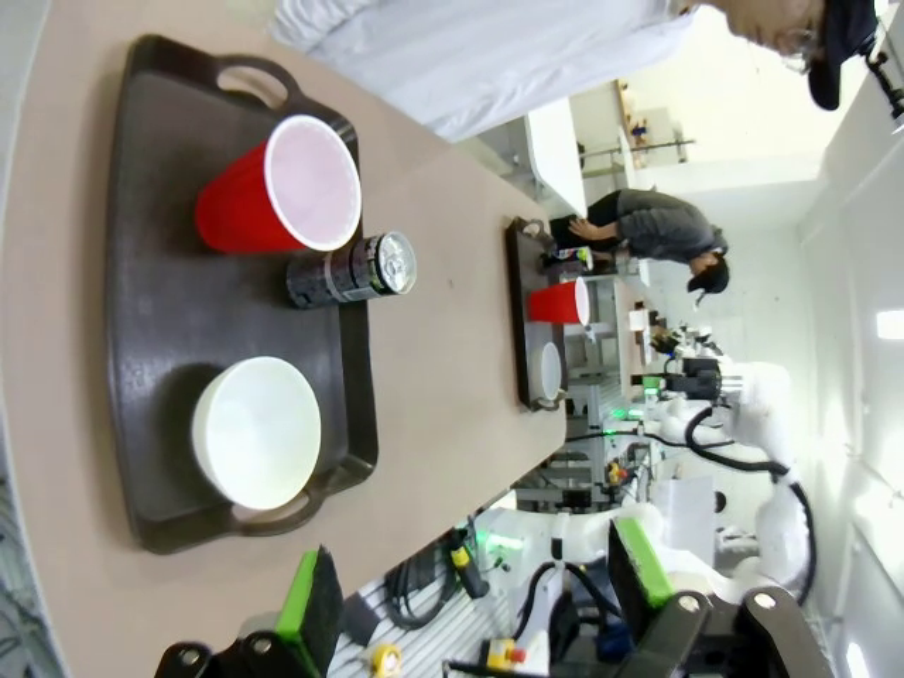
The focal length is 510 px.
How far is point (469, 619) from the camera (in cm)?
108.0
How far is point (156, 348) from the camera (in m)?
0.348
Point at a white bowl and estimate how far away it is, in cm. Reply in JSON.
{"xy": [256, 424], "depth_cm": 37.3}
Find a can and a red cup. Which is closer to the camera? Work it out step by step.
Can: at (375, 267), depth ≈ 43.9 cm
Red cup: at (252, 204), depth ≈ 31.9 cm
Depths: 31.9 < 43.9
Closer to the camera: red cup
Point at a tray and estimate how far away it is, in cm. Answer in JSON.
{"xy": [192, 310], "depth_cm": 38.0}
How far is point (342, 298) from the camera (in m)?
0.472
